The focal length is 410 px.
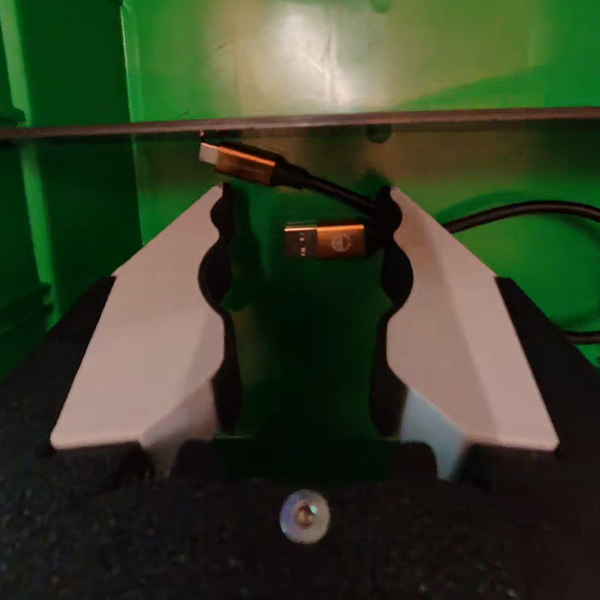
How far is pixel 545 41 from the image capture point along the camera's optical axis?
129mm

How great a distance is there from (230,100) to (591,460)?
14.0 cm

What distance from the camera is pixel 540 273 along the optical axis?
160mm

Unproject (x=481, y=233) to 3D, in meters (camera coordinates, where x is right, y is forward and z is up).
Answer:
(0.070, 0.155, 0.027)

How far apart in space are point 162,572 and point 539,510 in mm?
47

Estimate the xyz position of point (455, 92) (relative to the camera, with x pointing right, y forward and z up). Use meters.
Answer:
(0.056, 0.137, 0.076)

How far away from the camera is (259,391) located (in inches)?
7.29

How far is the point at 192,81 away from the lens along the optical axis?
13.9cm

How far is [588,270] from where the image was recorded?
0.520ft

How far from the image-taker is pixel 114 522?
5.5cm

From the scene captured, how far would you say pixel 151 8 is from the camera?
13.0 centimetres

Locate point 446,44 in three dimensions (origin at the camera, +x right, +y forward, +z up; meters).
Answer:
(0.052, 0.132, 0.091)

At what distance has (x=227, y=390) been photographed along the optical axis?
7.7 centimetres

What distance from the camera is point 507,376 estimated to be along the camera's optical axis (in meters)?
0.074
